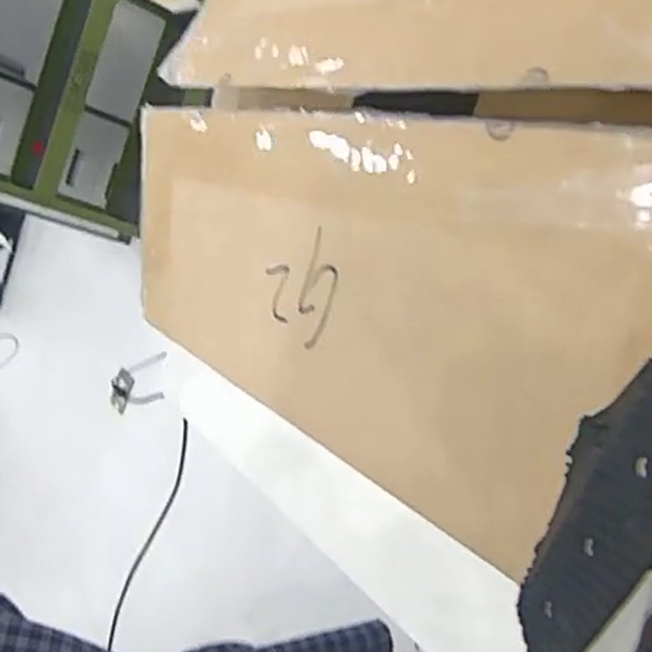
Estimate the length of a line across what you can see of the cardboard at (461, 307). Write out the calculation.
Actual span ≈ 12.0 cm
Edge pixels: (446, 529), (474, 121)
Span in the image = √((474 - 446)² + (529 - 121)²) = 409 px
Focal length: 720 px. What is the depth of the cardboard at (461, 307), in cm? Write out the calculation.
Distance from the camera = focal length × actual span / span in the image = 720 × 12.0 / 409 = 21.1 cm
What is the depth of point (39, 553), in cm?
250.1
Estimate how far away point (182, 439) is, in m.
1.918
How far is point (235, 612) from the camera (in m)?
1.585
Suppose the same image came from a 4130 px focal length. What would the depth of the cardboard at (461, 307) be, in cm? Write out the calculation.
Distance from the camera = focal length × actual span / span in the image = 4130 × 12.0 / 409 = 121.2 cm
